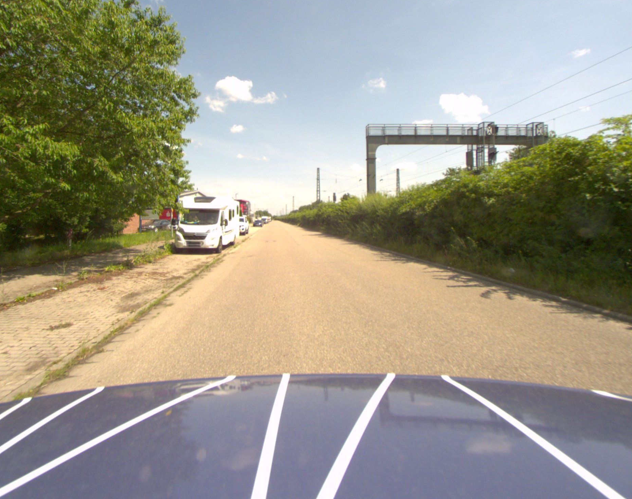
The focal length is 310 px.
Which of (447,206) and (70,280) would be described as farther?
(447,206)

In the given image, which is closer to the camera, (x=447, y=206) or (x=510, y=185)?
(x=510, y=185)

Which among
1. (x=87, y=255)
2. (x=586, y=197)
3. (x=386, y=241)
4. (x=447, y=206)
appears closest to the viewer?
(x=586, y=197)

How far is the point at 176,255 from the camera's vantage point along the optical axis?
44.5ft

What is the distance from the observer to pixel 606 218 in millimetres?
5960

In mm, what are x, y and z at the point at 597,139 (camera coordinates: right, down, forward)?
(5141, -2053, 6077)

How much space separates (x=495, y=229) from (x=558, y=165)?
207cm

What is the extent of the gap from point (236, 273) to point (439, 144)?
24.7 m

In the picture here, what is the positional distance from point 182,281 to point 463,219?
8.49m

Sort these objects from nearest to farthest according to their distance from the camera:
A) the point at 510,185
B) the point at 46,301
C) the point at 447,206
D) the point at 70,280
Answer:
the point at 46,301, the point at 70,280, the point at 510,185, the point at 447,206

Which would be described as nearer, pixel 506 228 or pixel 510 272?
pixel 510 272

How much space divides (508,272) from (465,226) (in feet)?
8.75

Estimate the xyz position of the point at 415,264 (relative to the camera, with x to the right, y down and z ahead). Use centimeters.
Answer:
(320, 46, 1070)

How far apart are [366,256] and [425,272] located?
3.82 meters

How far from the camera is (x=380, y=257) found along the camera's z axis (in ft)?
42.1

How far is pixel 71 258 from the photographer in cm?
1090

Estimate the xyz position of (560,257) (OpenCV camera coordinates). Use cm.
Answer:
(483, 11, 678)

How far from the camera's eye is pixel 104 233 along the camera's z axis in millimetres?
22264

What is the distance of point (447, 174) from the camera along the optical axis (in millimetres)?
65220

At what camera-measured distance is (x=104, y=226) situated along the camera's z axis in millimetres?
21924

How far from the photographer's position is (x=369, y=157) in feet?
87.5

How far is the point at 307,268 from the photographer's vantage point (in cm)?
1031

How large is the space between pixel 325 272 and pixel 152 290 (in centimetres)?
480
